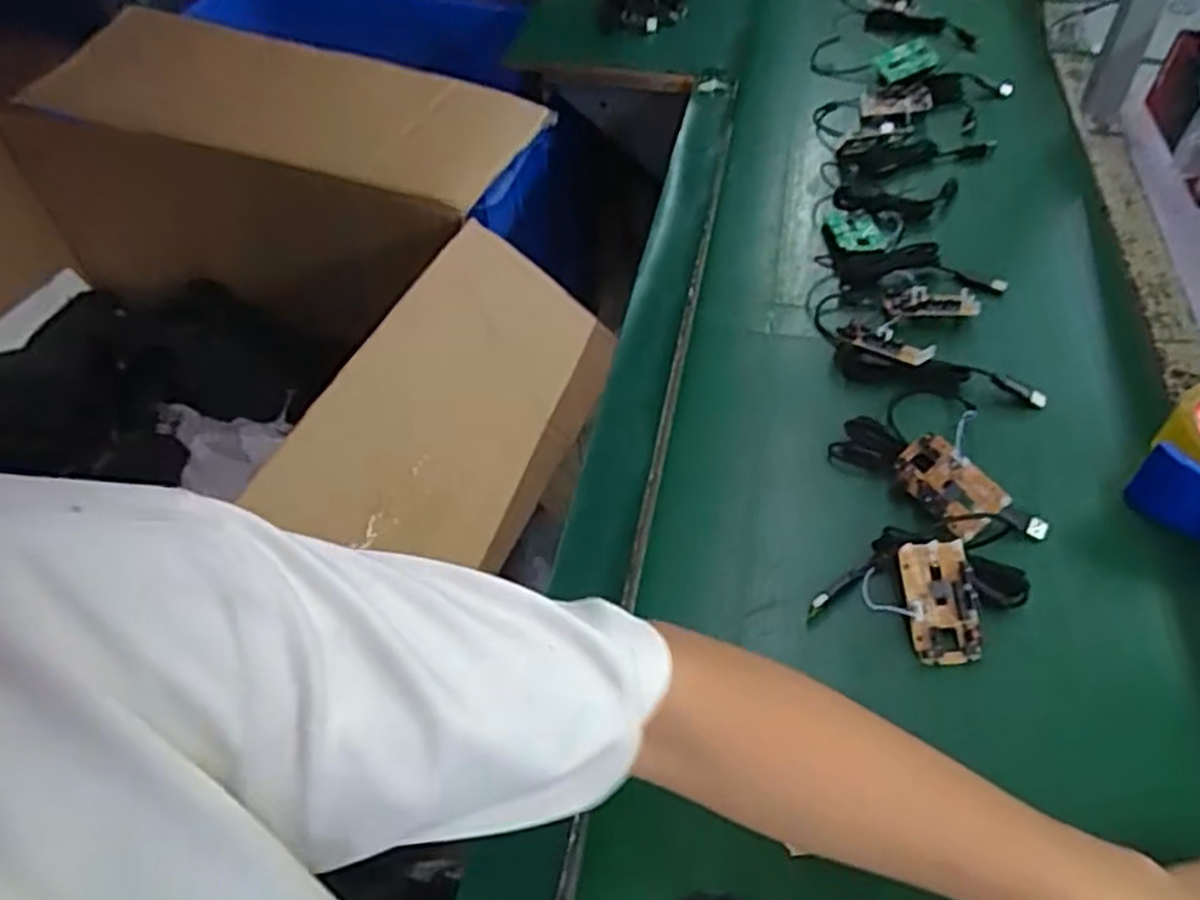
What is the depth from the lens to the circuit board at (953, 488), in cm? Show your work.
Edges: (909, 443), (1002, 523)
Physical span parallel to the image plane ≈ 8.7 cm
Span in the image = √((1002 − 909)² + (523 − 443)²) = 123 px
Focal length ≈ 820 px
Depth = focal length × physical span / span in the image = 820 × 8.7 / 123 = 58.0 cm
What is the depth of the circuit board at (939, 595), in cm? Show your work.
Edges: (931, 540), (950, 666)
Physical span parallel to the image plane ≈ 8.2 cm
Span in the image = √((950 − 931)² + (666 − 540)²) = 127 px
Depth = focal length × physical span / span in the image = 820 × 8.2 / 127 = 52.9 cm
